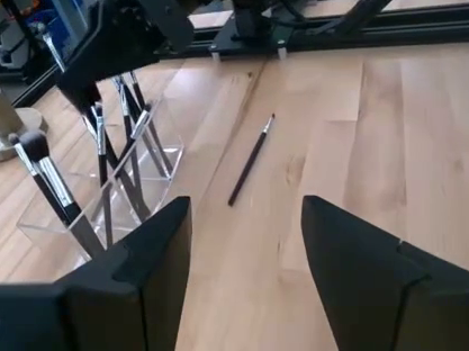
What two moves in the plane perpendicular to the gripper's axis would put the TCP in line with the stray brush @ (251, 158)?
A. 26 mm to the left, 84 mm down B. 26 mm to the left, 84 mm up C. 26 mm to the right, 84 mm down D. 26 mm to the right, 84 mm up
C.

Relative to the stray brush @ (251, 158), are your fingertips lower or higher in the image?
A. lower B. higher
A.

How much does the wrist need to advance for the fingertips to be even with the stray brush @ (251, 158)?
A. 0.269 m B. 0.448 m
A.

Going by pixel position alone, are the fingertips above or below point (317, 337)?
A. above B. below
A.

